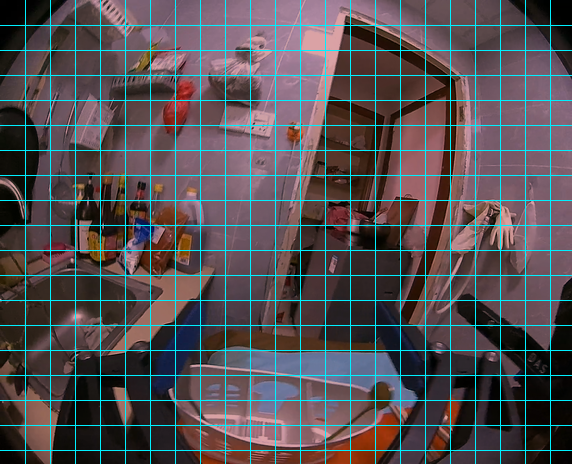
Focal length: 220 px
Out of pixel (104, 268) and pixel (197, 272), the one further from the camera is pixel (197, 272).
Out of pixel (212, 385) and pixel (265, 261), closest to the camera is pixel (212, 385).
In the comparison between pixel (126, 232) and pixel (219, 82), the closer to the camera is pixel (219, 82).
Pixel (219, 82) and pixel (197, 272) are 59.8 cm apart.
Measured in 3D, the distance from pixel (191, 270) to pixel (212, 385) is 50.5 cm.
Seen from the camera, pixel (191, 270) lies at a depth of 62.4 cm.
